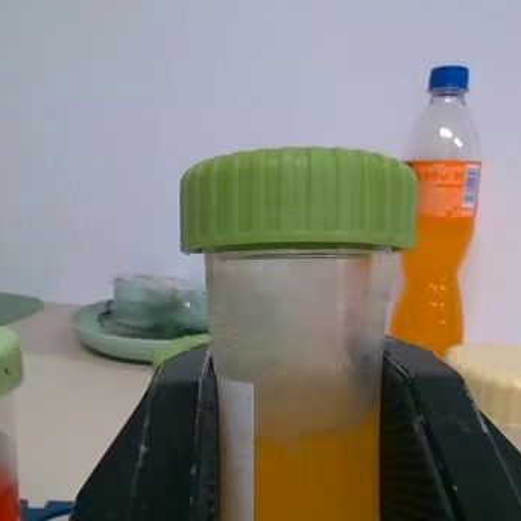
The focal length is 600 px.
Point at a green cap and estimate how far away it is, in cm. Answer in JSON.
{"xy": [293, 196], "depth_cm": 7.1}
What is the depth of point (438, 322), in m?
0.50
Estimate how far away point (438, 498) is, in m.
0.06
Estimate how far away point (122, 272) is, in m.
0.72
